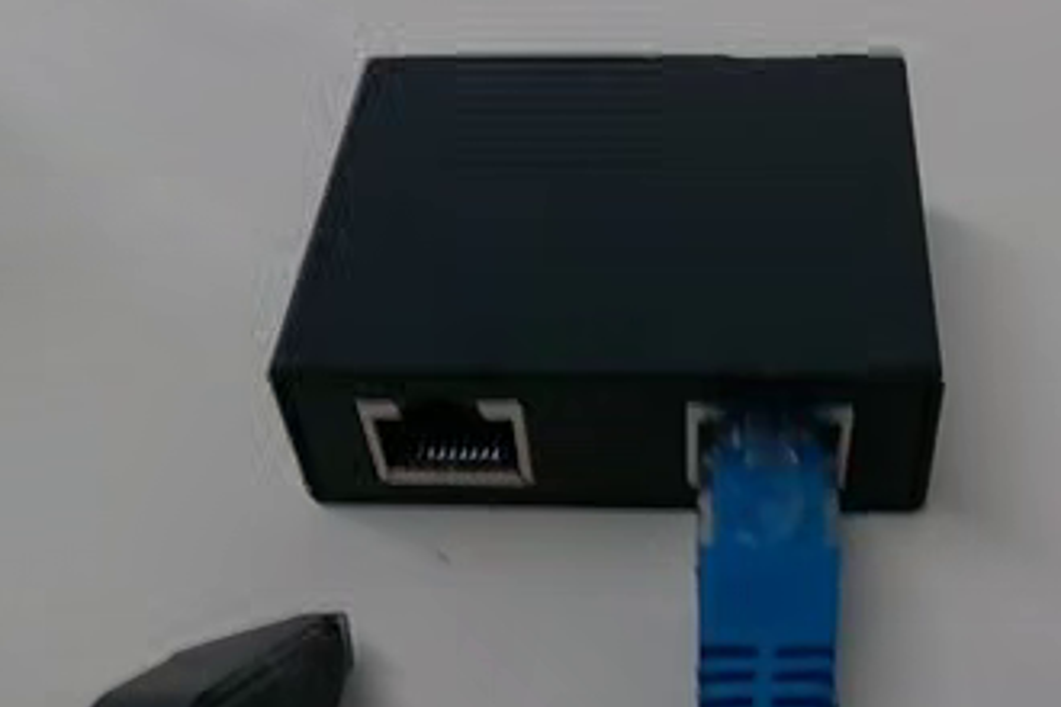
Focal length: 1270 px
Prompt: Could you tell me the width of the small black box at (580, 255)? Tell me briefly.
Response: Side to side, the width of the small black box at (580, 255) is about 5.7 cm.

